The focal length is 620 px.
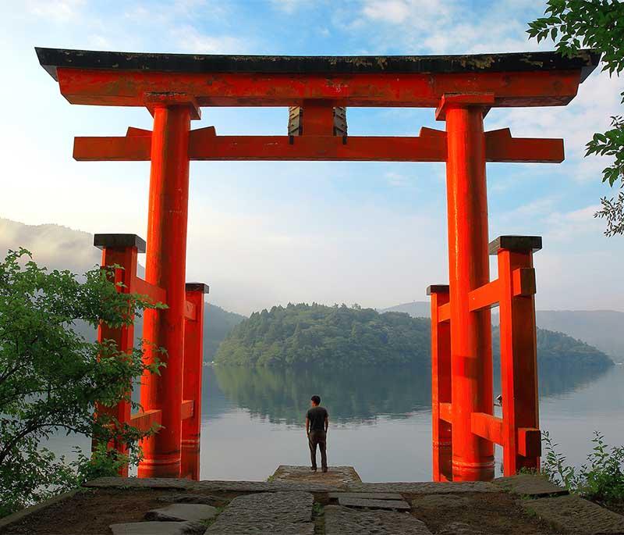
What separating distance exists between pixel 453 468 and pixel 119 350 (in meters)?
4.10

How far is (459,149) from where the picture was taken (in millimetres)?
7930

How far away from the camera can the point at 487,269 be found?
7680 mm

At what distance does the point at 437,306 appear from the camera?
366 inches

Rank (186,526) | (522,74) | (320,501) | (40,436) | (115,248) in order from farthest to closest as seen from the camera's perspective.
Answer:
(522,74)
(115,248)
(40,436)
(320,501)
(186,526)

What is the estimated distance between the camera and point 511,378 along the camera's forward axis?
5879 millimetres

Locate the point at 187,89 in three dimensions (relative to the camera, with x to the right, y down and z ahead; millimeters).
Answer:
(-1592, -2275, 7992)

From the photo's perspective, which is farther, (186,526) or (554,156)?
(554,156)

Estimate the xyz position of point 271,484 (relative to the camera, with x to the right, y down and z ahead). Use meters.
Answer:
(-0.33, 1.72, 4.96)

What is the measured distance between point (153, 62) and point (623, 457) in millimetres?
6834

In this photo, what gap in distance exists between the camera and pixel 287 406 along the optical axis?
52.4m

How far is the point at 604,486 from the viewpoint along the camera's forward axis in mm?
4617

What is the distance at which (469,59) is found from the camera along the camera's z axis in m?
7.95

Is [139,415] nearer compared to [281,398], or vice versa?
[139,415]

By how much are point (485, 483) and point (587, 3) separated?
366cm

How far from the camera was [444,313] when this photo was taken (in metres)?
8.88

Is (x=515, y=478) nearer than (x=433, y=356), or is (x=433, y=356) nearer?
(x=515, y=478)

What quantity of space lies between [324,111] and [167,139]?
2.07 meters

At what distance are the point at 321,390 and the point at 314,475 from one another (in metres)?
59.5

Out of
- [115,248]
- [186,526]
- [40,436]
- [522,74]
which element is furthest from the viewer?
[522,74]

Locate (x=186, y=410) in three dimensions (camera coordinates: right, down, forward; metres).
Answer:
(-1.76, 2.00, 8.77)

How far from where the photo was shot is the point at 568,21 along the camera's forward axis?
434 centimetres

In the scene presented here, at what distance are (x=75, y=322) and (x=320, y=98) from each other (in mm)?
4349
